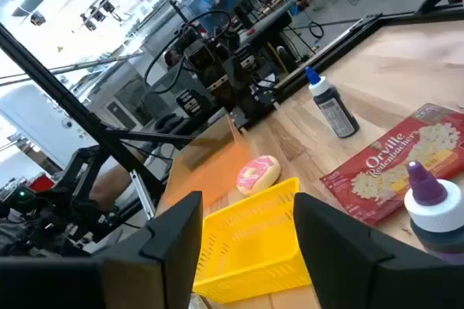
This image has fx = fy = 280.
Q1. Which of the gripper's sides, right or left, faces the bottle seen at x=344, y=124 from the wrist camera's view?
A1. right

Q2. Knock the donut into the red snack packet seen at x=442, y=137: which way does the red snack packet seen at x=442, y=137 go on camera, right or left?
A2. right

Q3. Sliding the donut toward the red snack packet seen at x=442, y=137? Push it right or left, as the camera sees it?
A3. right

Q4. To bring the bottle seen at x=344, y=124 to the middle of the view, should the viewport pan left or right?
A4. right

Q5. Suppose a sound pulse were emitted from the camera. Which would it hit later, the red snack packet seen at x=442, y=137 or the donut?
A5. the donut

